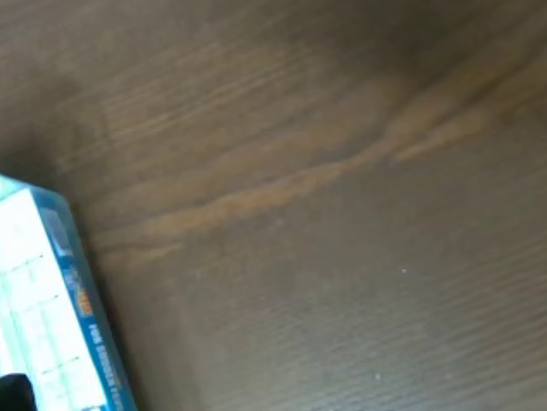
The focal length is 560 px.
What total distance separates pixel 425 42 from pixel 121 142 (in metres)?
0.20

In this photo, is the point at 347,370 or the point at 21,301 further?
the point at 21,301

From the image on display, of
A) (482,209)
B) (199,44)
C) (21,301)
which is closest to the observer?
(482,209)

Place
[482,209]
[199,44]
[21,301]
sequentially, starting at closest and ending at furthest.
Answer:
[482,209] < [21,301] < [199,44]

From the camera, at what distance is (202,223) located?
0.36 metres

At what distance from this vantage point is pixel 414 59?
336 mm

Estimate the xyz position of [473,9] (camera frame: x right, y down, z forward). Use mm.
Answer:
(121, -118, 331)

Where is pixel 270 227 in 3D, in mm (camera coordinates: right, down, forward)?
(-2, 13, 346)

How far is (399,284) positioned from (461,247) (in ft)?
0.14

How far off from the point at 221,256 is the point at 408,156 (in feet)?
0.42

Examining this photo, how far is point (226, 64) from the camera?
367 mm

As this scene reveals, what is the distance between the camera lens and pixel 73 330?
33.4cm

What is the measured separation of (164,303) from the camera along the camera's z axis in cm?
35.7

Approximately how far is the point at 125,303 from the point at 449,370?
20.4cm

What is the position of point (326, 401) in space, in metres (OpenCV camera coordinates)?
(0.032, 0.114, 0.323)

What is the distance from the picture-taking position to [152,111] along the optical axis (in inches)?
14.83

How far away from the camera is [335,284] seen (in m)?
0.33

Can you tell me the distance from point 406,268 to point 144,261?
0.17 meters

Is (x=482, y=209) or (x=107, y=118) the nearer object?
(x=482, y=209)

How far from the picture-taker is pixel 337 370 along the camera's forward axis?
0.32 meters

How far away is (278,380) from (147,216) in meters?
0.13

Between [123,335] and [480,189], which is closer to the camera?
[480,189]

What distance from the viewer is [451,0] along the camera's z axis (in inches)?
13.21
